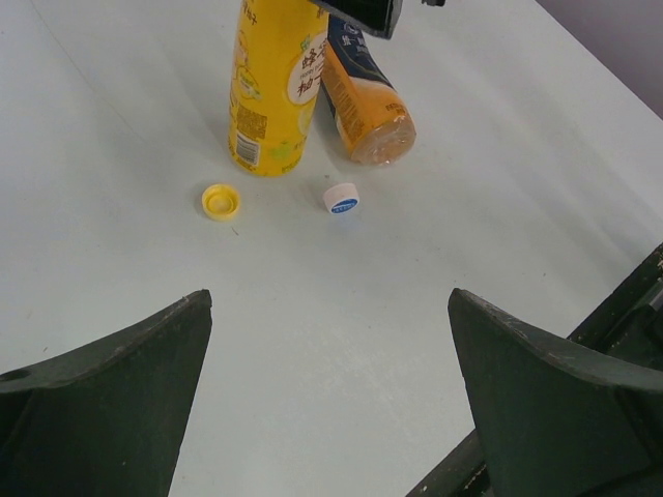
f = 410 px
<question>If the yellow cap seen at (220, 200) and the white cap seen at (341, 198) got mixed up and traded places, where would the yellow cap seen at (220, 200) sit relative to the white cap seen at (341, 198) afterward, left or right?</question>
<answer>right</answer>
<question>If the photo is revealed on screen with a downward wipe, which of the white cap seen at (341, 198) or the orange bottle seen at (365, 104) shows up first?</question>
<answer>the orange bottle</answer>
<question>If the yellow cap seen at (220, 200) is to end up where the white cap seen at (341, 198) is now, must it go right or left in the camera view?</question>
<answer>right</answer>
